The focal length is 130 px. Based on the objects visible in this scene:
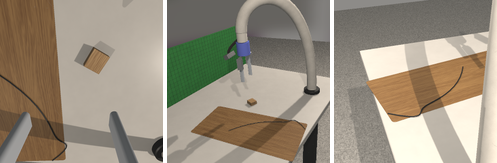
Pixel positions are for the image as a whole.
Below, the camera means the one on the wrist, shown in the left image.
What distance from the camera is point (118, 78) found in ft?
1.005

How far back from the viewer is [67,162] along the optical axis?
0.423m

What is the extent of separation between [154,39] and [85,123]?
0.263 m

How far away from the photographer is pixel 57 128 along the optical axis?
1.187 feet

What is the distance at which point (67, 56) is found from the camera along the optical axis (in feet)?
0.922

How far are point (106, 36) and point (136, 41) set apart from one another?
6.4cm

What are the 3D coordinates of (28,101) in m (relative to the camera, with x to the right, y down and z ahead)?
(-0.134, 0.049, 0.323)

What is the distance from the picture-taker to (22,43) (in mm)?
267

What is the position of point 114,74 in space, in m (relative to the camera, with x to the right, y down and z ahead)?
(0.078, -0.017, 0.302)

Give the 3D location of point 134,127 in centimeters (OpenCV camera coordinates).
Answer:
(15.2, 12.9, 36.9)

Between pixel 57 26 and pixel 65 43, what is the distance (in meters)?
0.036

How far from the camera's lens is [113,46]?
27.6 centimetres

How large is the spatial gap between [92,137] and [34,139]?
0.556ft

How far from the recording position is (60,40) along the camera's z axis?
26.8 cm

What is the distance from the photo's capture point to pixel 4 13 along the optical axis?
244 millimetres

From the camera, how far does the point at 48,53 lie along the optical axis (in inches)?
10.91

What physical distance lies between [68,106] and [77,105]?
2.5cm
